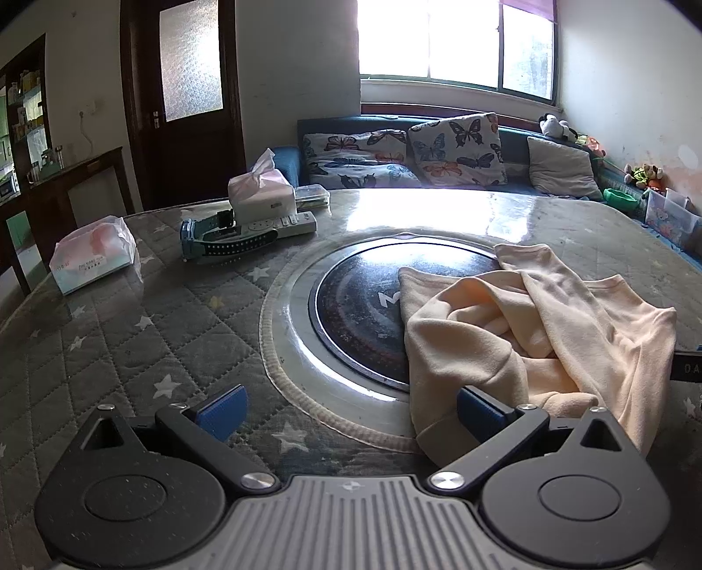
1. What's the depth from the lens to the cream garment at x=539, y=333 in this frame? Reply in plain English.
The cream garment at x=539, y=333 lies at roughly 21.2cm from the camera.
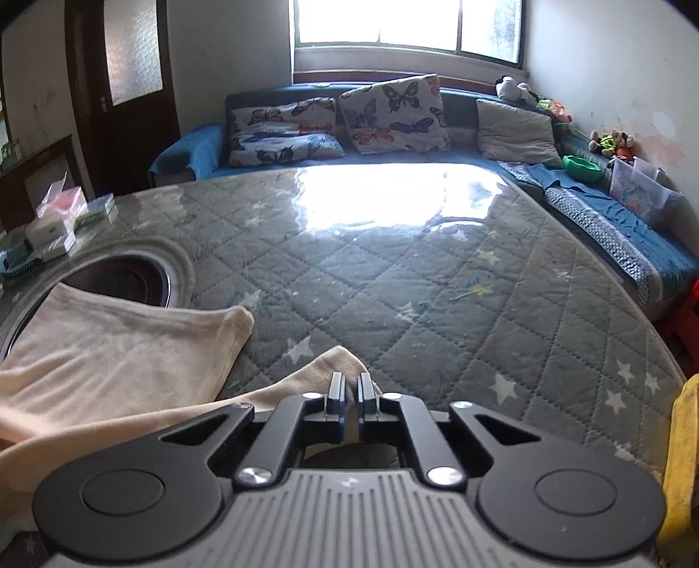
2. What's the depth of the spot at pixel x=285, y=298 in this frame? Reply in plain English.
The spot at pixel x=285, y=298 lies at roughly 26.7cm from the camera.
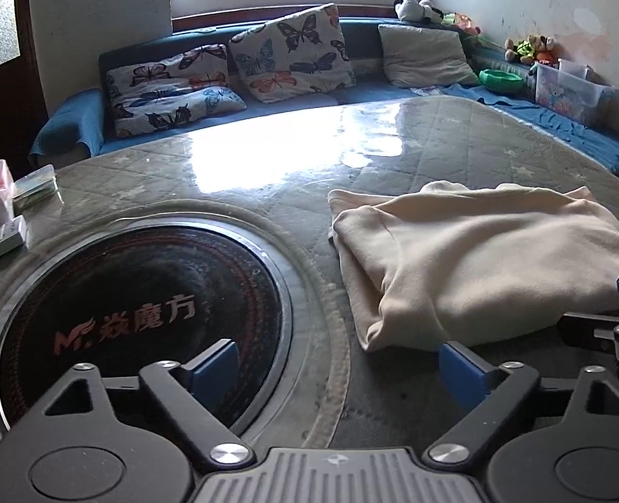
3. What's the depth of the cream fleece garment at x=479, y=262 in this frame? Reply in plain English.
The cream fleece garment at x=479, y=262 lies at roughly 23.7cm from the camera.
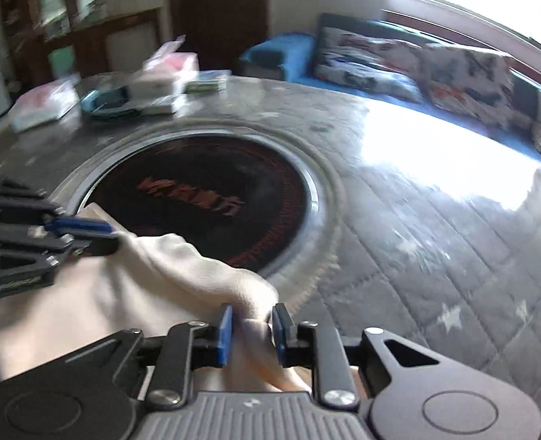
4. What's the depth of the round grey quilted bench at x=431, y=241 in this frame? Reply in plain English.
The round grey quilted bench at x=431, y=241 lies at roughly 24.0cm from the camera.
